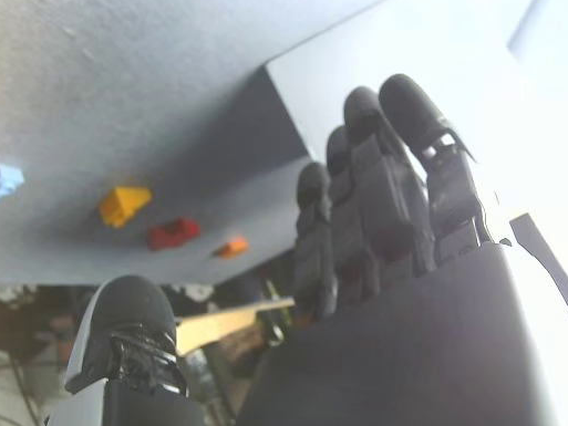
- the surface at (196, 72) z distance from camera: 24.6 centimeters
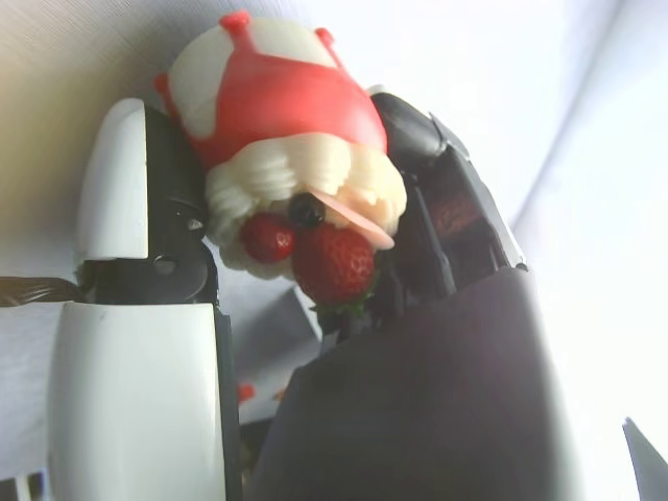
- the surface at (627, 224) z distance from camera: 31.7 centimeters
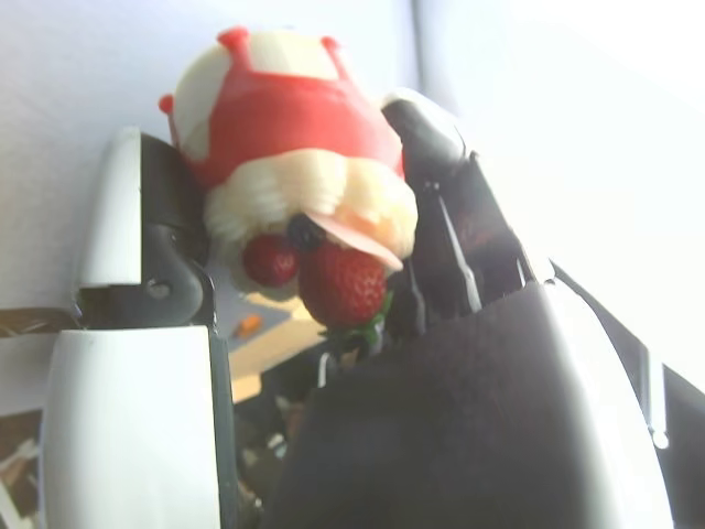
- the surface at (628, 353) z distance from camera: 50.8 centimeters
